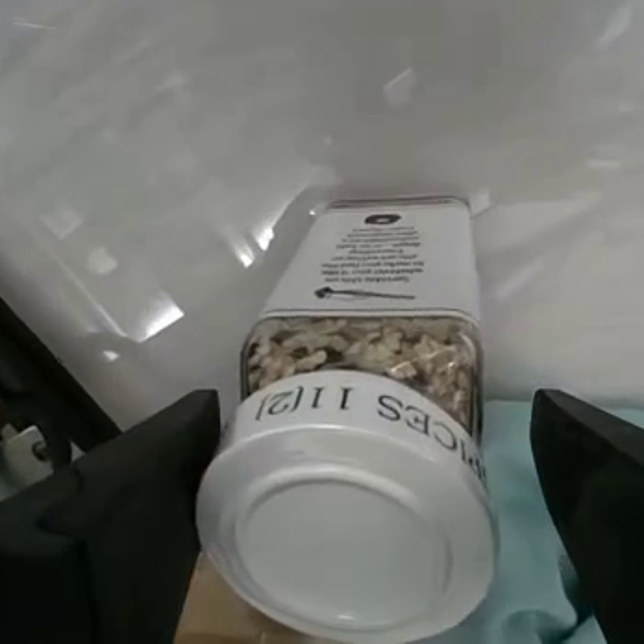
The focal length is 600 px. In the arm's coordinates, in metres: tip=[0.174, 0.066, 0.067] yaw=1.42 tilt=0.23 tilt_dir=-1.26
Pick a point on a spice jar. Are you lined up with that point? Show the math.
Spice jar: at (346, 526)
Going straight down, the gripper lands at: (383, 421)
Gap right in the picture ≈ -0.001 m
Gap up in the picture ≈ 0.002 m
Picture right, in the arm's axes = (cos(yaw), sin(yaw)) = (cos(1.42), sin(1.42)) = (0.150, 0.989)
Picture up, in the arm's axes = (-sin(yaw), cos(yaw)) = (-0.989, 0.150)
Move = gap right * picture right + gap up * picture up = -0.001 * (0.150, 0.989) + 0.002 * (-0.989, 0.150) = (-0.002, -0.001) m
New position = tip + move = (0.174, 0.066) + (-0.002, -0.001) = (0.172, 0.065) m
Length of the move = sqrt((-0.002)^2 + (-0.001)^2) = 0.002 m
Lined up (within 0.02 m)? 0.002 < 0.02, so yes
